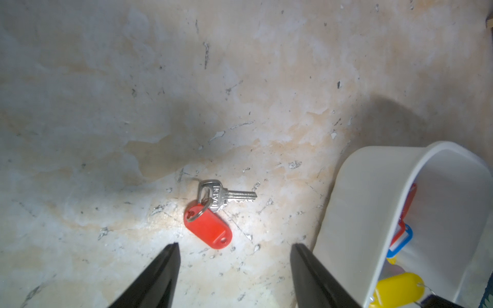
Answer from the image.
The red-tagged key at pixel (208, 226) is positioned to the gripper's left.
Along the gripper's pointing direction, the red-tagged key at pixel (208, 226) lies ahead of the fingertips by 3.9 cm.
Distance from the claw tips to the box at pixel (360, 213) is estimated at 11.4 cm.
